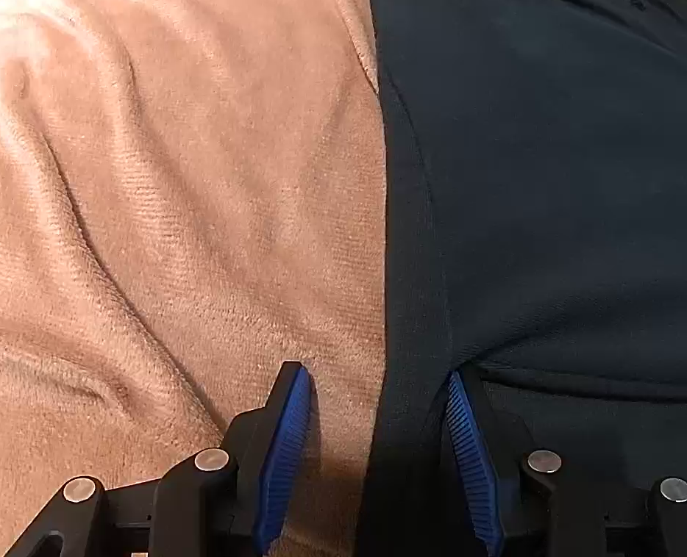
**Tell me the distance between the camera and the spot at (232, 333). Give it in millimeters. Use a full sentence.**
From the look of it, the spot at (232, 333) is 119 mm from the camera.

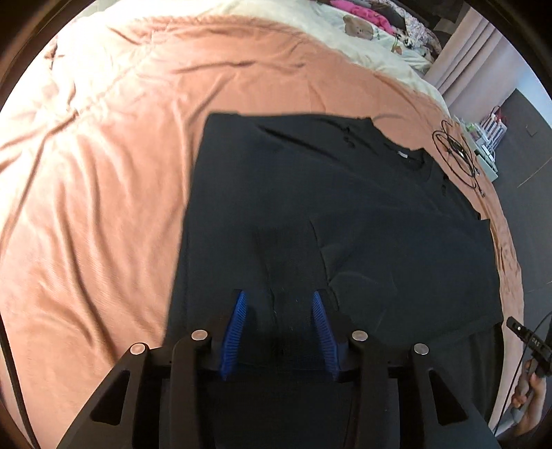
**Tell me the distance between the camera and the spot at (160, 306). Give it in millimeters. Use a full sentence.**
From the look of it, the spot at (160, 306) is 135 mm from the camera.

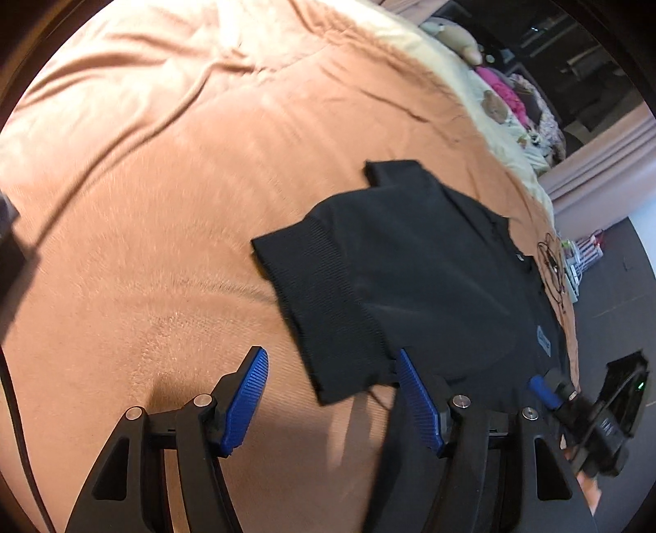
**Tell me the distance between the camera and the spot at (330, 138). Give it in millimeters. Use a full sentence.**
From the look of it, the spot at (330, 138) is 234 mm from the camera.

